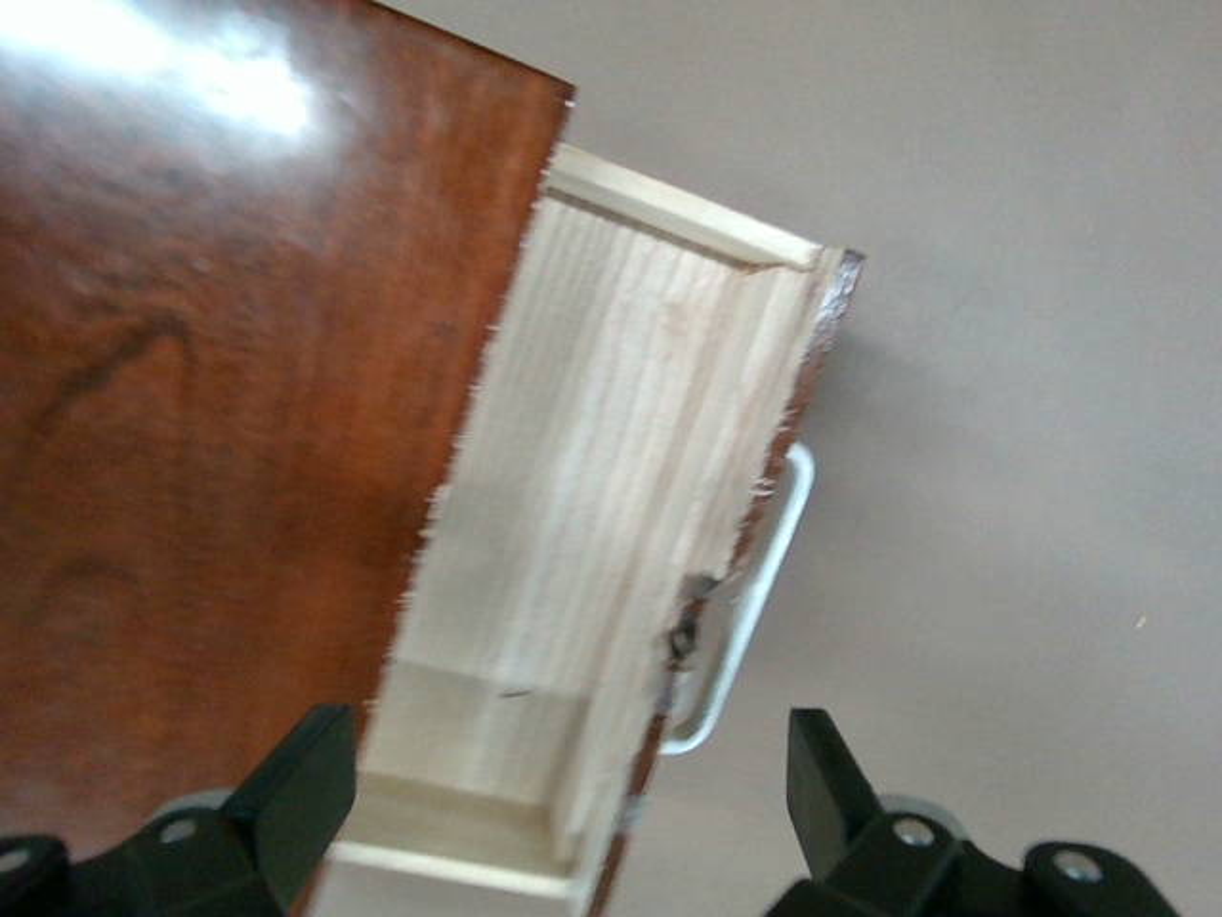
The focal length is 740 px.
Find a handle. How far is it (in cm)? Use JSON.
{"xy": [757, 581], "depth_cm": 34.6}
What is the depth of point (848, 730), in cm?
54.7
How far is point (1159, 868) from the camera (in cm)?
60.4
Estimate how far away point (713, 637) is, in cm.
34.8
